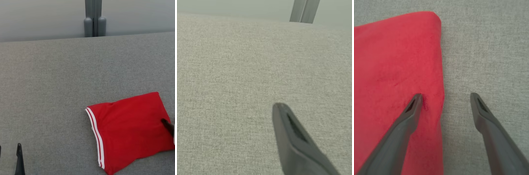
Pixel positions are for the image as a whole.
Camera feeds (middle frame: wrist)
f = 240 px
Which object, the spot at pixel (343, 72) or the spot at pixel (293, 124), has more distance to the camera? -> spot at pixel (343, 72)
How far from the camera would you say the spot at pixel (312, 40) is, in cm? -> 40.5
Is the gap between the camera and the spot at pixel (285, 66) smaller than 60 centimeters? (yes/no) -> Yes
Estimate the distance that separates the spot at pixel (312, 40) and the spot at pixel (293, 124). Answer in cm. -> 32.8
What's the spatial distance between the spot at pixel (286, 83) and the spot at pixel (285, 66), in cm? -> 3.6
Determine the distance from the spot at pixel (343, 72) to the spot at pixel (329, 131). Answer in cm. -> 11.3
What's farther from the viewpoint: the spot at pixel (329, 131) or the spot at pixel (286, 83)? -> spot at pixel (286, 83)
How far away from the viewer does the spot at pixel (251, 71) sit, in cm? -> 30.1
